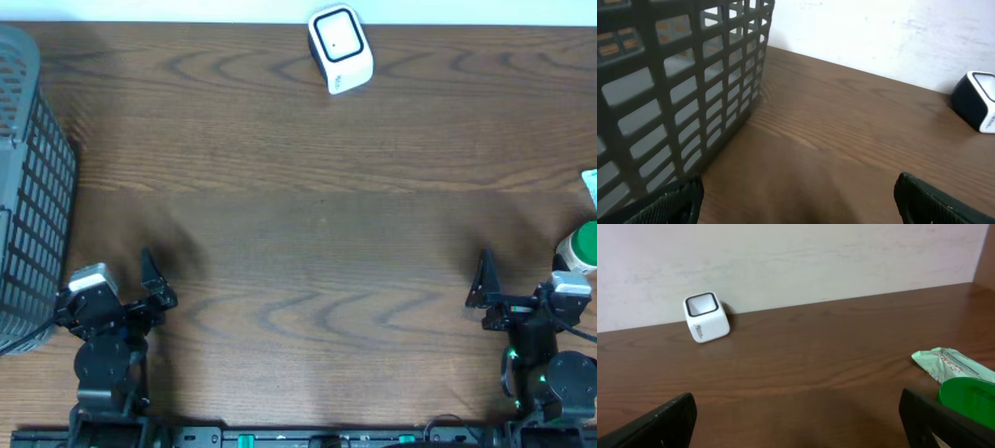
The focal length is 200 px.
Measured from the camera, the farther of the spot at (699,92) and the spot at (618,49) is the spot at (618,49).
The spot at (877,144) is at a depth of 34.6cm.
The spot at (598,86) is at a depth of 9.5cm.
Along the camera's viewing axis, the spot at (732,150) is 29.2cm out.
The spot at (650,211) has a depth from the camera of 6.6cm.
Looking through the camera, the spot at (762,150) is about 30.0cm away.
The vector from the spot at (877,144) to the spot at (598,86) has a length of 34.9cm.
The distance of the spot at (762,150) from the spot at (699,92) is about 15.2cm.
